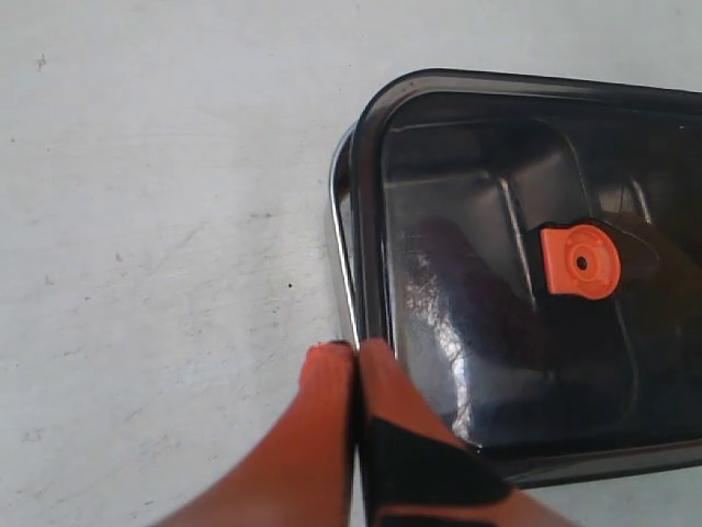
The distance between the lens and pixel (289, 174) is 26.6 centimeters.
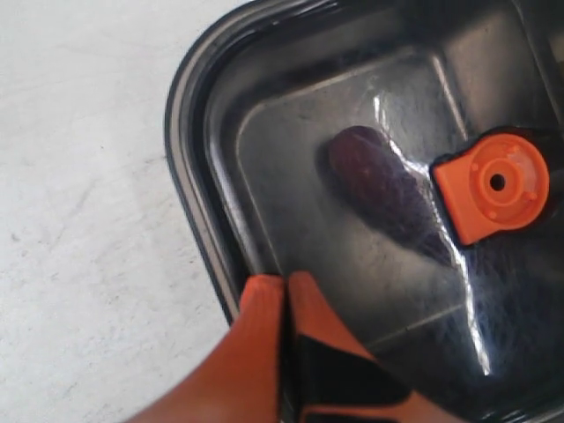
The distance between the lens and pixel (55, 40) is 16.4 centimeters.
